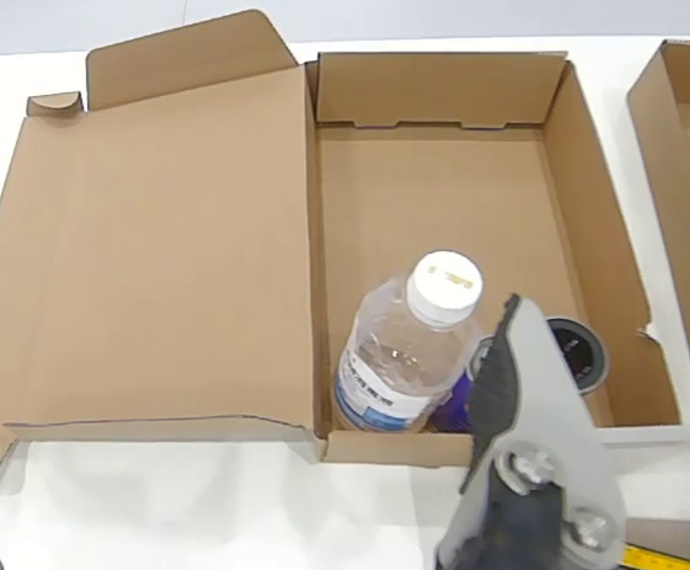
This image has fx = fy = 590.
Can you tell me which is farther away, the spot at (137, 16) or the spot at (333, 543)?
spot at (137, 16)
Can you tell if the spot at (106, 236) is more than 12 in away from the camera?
Yes
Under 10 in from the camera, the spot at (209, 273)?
No
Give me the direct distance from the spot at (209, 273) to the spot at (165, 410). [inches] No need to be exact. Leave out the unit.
4
